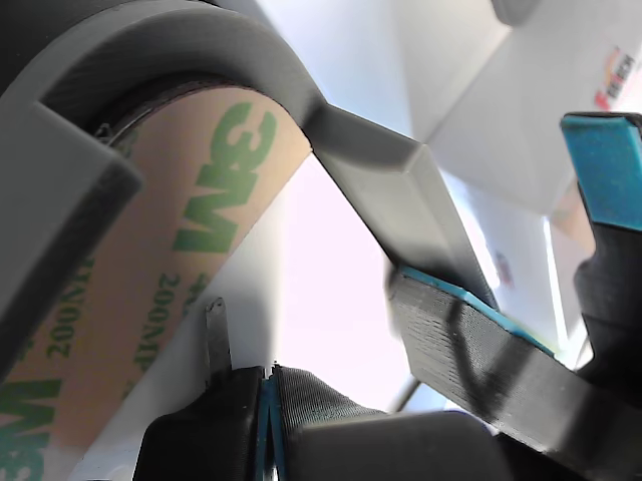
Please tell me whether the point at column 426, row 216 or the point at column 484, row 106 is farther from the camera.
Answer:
point at column 484, row 106
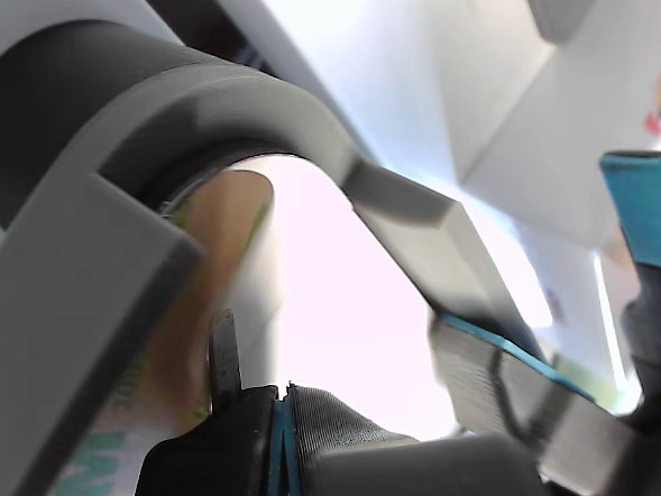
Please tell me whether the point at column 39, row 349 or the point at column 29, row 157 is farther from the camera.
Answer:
point at column 29, row 157
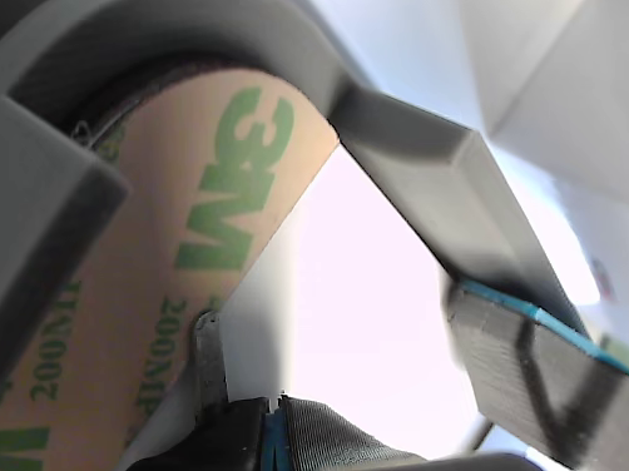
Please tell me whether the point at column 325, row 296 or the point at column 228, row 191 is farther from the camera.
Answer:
point at column 325, row 296
